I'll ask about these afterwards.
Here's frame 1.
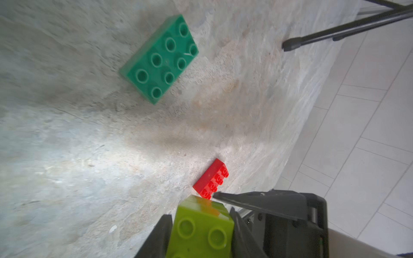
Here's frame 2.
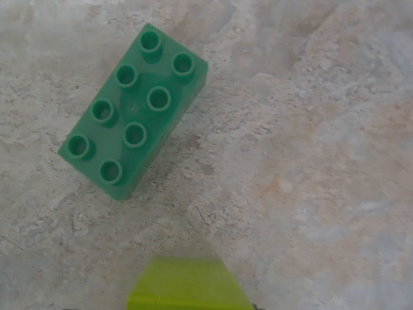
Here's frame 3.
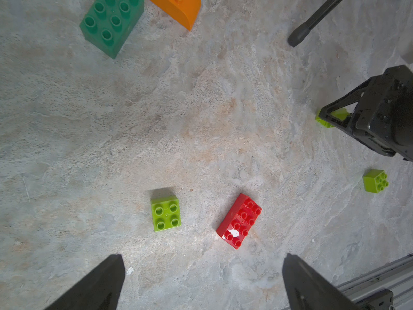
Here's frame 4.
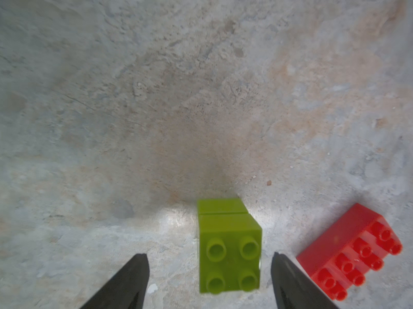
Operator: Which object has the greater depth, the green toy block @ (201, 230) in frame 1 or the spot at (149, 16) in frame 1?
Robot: Looks like the spot at (149, 16) in frame 1.
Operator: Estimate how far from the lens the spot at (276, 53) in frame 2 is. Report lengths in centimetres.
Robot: 13.5 centimetres from the camera.
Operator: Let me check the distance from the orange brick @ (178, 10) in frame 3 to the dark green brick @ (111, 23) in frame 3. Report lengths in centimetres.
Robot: Around 7.2 centimetres, point to point.
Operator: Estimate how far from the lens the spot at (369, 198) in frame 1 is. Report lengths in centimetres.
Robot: 50.6 centimetres.
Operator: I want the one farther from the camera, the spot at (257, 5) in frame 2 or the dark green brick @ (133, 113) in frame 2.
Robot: the spot at (257, 5) in frame 2
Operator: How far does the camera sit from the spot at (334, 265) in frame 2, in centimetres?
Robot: The spot at (334, 265) in frame 2 sits about 12.6 centimetres away.
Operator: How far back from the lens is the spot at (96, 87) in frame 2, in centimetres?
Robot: Somewhere near 12.9 centimetres.
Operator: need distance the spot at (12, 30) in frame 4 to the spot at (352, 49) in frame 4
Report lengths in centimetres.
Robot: roughly 18.5 centimetres
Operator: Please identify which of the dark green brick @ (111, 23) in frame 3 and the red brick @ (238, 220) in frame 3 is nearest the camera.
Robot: Closer: the dark green brick
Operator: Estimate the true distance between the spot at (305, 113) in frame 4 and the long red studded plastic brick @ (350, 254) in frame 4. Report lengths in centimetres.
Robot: Estimated: 9.8 centimetres.
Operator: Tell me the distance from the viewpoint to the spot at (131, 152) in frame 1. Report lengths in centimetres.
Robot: Looks like 14.5 centimetres.
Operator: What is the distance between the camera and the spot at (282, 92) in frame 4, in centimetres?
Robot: The camera is 10.7 centimetres from the spot at (282, 92) in frame 4.
